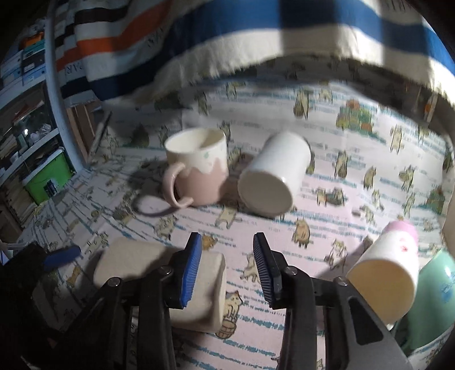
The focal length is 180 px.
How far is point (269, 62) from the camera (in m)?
0.335
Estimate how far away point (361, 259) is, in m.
0.108
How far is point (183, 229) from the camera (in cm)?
22.1
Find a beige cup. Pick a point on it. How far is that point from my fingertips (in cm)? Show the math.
Where the fingertips would meet: at (229, 240), depth ~ 12.9 cm
Beige cup: at (196, 153), depth ~ 19.1 cm
Ahead = object depth - fingertip depth = 19.1 - 12.9 = 6.2 cm
Right of the fingertips ~ -3.6 cm
Down from the fingertips ~ -8.0 cm
Straight-line distance = sqrt(ahead**2 + right**2 + down**2) = sqrt(6.2**2 + (-3.6)**2 + (-8.0)**2) = 10.7 cm
